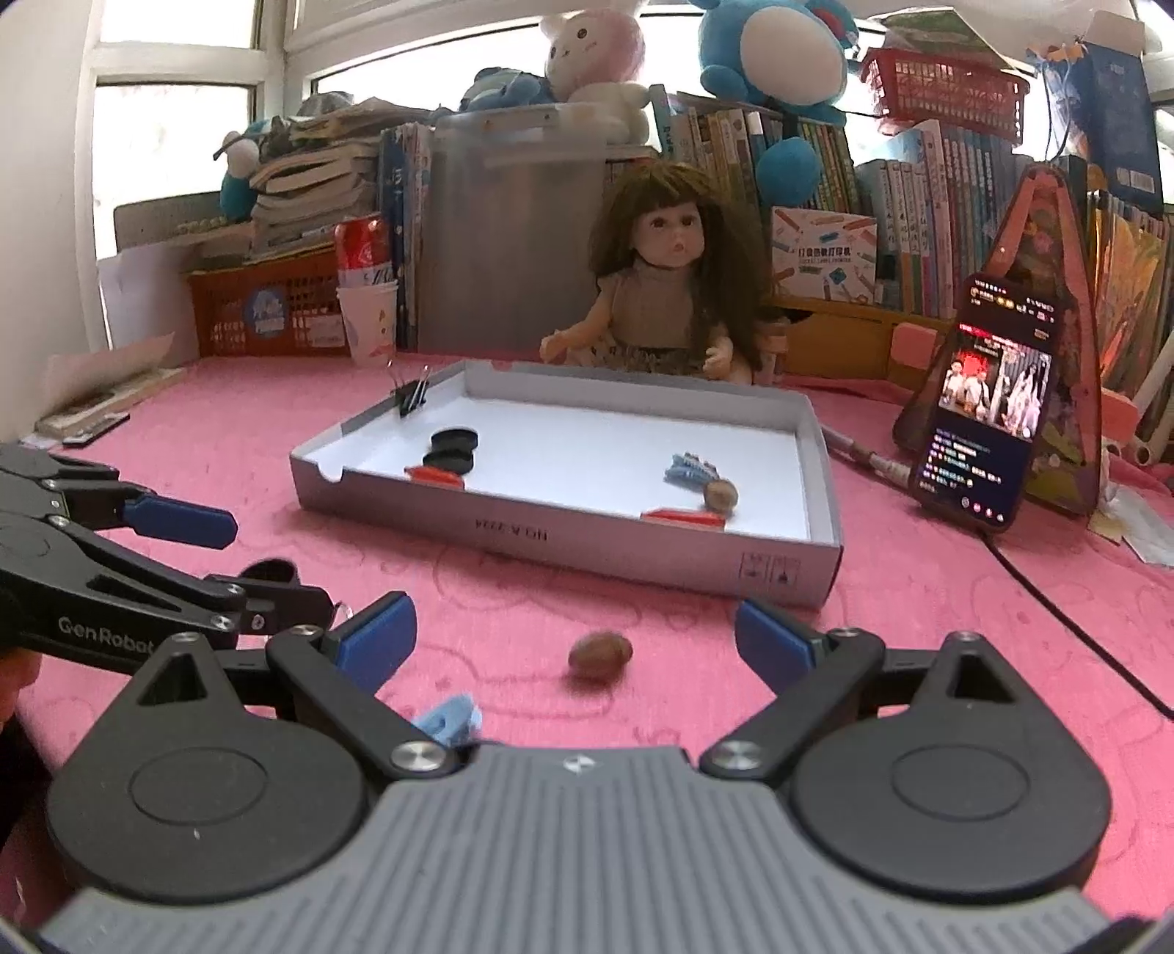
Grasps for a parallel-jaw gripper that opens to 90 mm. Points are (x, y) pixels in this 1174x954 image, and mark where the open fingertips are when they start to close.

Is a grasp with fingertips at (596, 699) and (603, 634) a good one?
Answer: Yes

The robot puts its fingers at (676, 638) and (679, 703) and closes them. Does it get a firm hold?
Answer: No

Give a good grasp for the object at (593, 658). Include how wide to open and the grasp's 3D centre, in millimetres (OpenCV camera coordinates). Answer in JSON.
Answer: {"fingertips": [[531, 681], [664, 647]], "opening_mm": 54, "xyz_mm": [7, 74, 198]}

